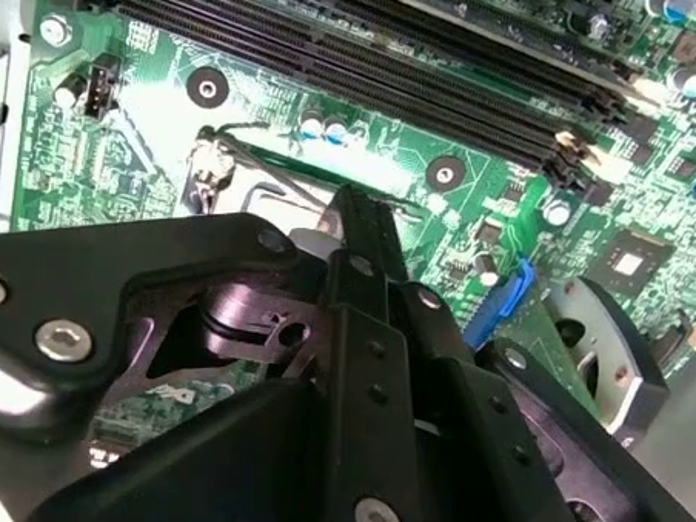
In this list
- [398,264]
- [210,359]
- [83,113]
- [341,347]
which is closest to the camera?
[341,347]

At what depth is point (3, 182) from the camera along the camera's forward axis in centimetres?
19.2

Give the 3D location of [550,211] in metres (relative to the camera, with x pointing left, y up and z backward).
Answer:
(-0.063, 0.015, -0.195)

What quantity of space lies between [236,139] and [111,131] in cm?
3.7

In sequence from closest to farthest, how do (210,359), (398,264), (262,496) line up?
1. (262,496)
2. (210,359)
3. (398,264)

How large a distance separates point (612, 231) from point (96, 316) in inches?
6.86

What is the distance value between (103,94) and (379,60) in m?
0.08

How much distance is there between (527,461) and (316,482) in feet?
0.11

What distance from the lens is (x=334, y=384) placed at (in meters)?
0.08

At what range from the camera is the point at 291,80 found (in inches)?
6.75

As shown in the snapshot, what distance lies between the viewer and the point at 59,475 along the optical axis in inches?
2.55

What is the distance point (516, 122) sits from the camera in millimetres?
176

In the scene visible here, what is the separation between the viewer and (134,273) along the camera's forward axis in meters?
0.09

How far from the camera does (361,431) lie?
2.95 inches

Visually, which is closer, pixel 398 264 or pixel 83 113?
pixel 398 264

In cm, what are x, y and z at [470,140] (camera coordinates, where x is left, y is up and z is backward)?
(-3.5, 3.5, -17.9)

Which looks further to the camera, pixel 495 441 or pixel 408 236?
pixel 408 236

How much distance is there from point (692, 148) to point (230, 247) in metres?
0.15

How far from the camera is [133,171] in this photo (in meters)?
0.19

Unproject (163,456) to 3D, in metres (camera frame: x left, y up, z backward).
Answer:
(0.020, -0.022, -0.066)

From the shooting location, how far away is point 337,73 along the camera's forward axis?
167 millimetres

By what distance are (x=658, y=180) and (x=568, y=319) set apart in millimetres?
55

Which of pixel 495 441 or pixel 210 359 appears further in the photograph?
pixel 210 359
